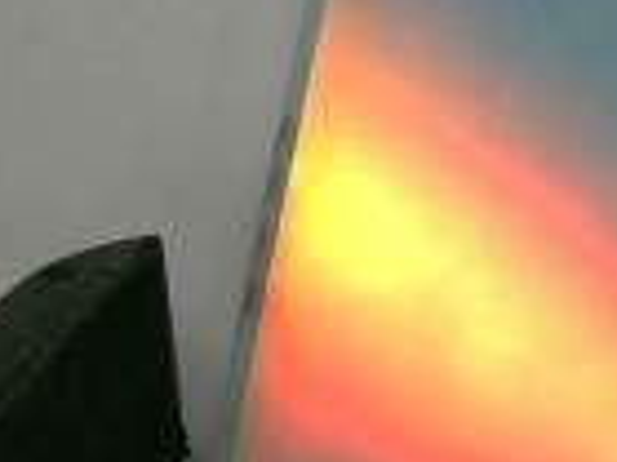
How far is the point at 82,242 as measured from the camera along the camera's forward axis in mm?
120

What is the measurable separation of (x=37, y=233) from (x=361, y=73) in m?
0.043

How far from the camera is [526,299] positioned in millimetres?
106

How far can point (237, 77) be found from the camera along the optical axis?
126mm

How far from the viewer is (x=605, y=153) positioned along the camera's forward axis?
11.1cm

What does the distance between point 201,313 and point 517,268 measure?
0.036m

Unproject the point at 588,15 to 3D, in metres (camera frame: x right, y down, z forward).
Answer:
(0.036, -0.028, 0.119)

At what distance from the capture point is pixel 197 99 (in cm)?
12.5

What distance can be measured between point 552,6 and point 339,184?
36 millimetres

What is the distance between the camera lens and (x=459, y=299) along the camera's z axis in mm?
107

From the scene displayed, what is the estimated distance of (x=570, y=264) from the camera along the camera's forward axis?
106mm

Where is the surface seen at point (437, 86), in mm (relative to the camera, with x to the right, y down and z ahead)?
(16, -18, 119)

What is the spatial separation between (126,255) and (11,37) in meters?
0.061

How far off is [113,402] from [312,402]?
0.100ft

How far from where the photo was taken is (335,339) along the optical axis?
0.108 metres

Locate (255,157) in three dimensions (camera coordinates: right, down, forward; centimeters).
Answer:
(-0.6, -0.9, 12.0)

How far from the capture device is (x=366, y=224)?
11.3 cm

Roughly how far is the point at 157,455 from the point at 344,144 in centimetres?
4.5
